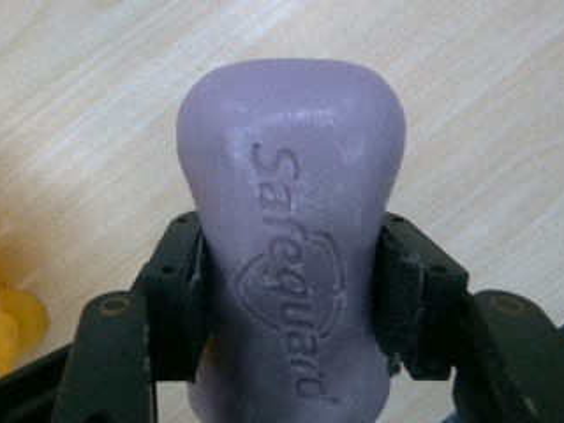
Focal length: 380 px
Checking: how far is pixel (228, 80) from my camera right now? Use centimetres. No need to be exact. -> Approx. 7 cm.
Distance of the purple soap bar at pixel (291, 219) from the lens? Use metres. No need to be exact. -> Approx. 0.07 m.
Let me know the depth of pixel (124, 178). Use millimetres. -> Approx. 164 mm.
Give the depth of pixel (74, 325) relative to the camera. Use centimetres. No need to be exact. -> Approx. 16 cm.
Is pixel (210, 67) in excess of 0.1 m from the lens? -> Yes.
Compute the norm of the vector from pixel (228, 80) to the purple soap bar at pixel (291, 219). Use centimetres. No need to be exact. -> Approx. 3 cm.
